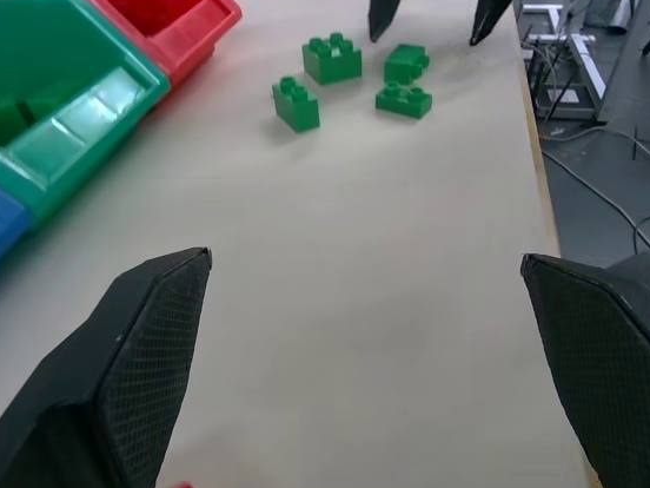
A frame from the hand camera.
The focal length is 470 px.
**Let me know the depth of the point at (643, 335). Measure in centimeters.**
6.6 cm

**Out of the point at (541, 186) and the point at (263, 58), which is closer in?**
the point at (541, 186)

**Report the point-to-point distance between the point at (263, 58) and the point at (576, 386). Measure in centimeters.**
34.4 cm

